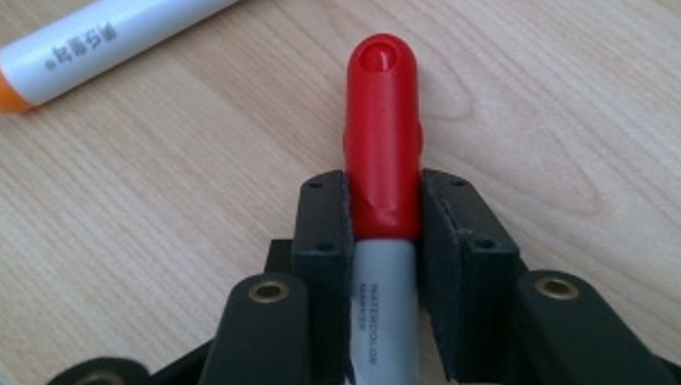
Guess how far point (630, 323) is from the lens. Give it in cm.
10.8cm
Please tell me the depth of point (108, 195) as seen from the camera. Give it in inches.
4.7in
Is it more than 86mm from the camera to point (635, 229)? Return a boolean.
true
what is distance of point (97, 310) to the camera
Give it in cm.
11.3cm
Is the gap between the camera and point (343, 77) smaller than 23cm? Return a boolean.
true
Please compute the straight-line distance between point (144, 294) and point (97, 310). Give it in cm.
1.1cm
